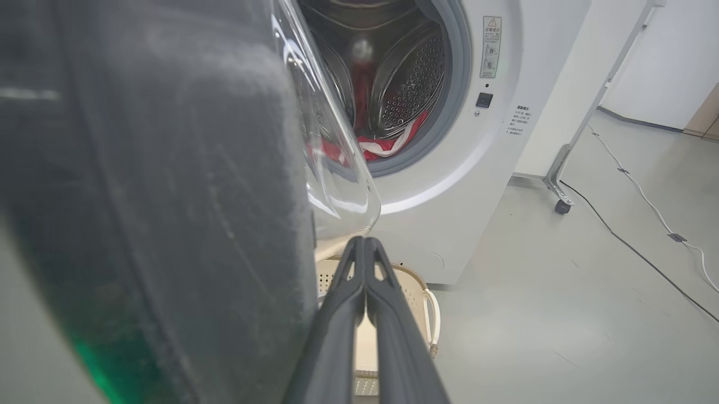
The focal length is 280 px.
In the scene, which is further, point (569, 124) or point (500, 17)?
point (569, 124)

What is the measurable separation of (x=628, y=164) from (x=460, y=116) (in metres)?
1.918

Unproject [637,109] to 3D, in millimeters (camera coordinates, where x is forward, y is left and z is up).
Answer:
(2391, -2522, 977)

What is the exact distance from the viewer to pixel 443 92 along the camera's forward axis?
43.3 centimetres

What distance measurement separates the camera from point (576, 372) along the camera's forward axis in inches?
22.66

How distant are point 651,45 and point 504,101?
3.110 m

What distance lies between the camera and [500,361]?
0.575 meters

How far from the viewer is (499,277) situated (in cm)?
77.6

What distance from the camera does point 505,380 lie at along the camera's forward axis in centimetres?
54.4

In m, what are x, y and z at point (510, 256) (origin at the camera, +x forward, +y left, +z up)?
(0.855, -0.465, -0.126)

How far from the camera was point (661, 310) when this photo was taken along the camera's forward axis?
2.457 feet

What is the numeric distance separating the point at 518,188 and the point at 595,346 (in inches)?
28.83

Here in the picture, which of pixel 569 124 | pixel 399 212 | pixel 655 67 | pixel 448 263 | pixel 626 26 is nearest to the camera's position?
pixel 399 212

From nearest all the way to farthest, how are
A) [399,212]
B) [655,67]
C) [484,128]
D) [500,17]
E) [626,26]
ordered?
[500,17] < [484,128] < [399,212] < [626,26] < [655,67]

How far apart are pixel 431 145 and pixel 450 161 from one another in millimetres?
49

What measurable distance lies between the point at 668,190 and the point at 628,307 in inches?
48.68

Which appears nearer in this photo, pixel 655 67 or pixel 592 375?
pixel 592 375

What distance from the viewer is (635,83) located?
7.690ft

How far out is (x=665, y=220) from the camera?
3.814ft

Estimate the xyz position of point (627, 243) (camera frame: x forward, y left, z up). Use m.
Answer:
(0.987, -0.986, -0.101)

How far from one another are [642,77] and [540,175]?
2289mm

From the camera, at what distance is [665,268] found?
903 millimetres

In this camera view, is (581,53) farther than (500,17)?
Yes
